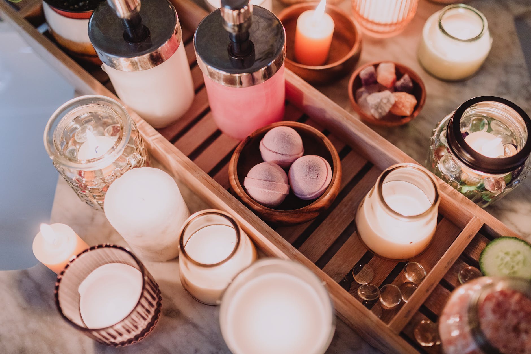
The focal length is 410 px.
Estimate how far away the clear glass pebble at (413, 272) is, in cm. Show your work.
Edge pixels: (406, 264), (422, 280)
Physical span ≈ 2.8 cm
Apparent span = √((422 - 406)² + (280 - 264)²) = 23 px
Distance from the camera = focal length × physical span / apparent span = 410 × 2.8 / 23 = 49.9 cm
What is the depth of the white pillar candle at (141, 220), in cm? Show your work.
Edge pixels: (148, 166), (148, 260)
Physical span ≈ 11.4 cm
Apparent span = 260 - 166 = 94 px
Distance from the camera = focal length × physical span / apparent span = 410 × 11.4 / 94 = 49.7 cm
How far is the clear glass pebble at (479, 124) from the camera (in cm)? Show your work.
Edge pixels: (470, 124), (488, 124)
Physical span ≈ 2.3 cm
Apparent span = 488 - 470 = 18 px
Distance from the camera = focal length × physical span / apparent span = 410 × 2.3 / 18 = 52.4 cm
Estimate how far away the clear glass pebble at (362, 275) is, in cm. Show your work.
Edge pixels: (352, 274), (373, 274)
Physical span ≈ 2.6 cm
Apparent span = 373 - 352 = 21 px
Distance from the camera = focal length × physical span / apparent span = 410 × 2.6 / 21 = 50.8 cm
